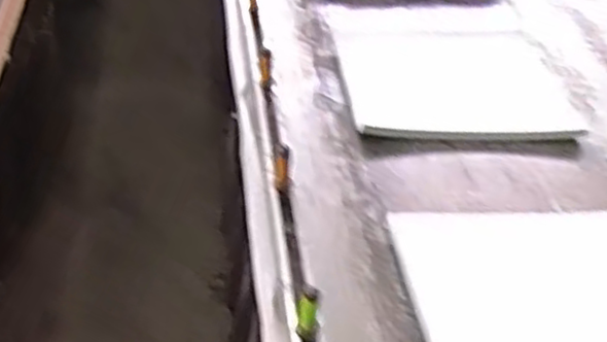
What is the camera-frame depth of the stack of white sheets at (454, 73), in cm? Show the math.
Opposite edges: (326, 7), (586, 132)
Actual size across the view: about 38.7 cm
Size in pixels = sqrt((586 - 326)^2 + (132 - 7)^2) = 288 px
Focal length: about 750 px
Depth = focal length * actual size / size in pixels = 750 * 38.7 / 288 = 100.8 cm
